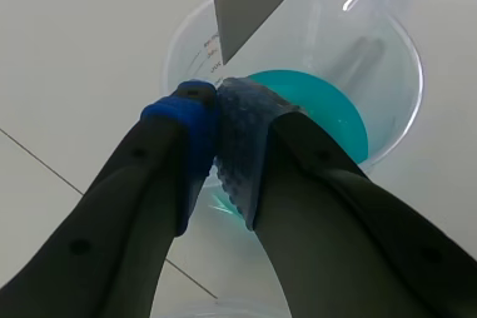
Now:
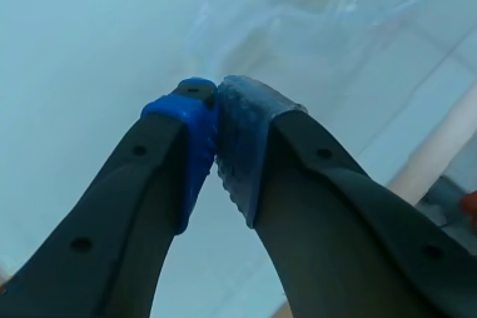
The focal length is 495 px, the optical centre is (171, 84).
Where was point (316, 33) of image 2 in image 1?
out of view
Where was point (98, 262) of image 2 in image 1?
on the gripper
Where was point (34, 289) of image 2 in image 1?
on the gripper
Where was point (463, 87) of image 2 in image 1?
out of view
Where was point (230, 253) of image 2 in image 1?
out of view
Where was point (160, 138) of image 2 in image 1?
on the gripper
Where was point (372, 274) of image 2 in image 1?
on the gripper
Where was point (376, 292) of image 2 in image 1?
on the gripper
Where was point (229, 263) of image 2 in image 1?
out of view
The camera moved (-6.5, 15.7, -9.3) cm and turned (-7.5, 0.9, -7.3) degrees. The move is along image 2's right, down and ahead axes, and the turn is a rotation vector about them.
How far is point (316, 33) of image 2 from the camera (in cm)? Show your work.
Same point in image 1: out of view, so can't triangulate
Estimated depth ≈ 31.4 cm
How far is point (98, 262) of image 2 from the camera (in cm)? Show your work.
Same point in image 1: it moves with the camera, so can't triangulate
Estimated depth ≈ 6.6 cm
